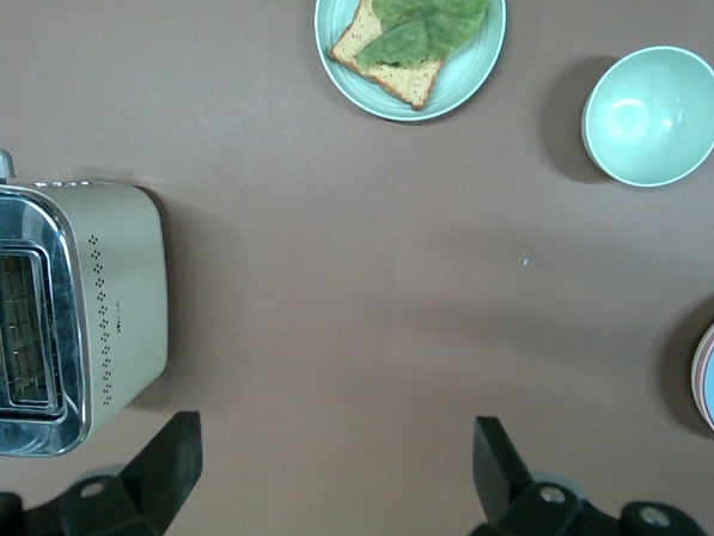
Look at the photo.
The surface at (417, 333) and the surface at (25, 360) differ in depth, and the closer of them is the surface at (25, 360).
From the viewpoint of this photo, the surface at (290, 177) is 54.2 centimeters away.
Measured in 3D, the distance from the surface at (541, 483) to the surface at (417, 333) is 45.7 centimeters.
